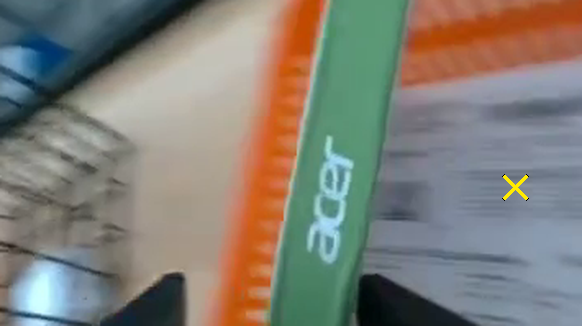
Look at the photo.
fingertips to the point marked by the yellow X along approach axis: 45 mm
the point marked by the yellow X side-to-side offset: 72 mm to the right
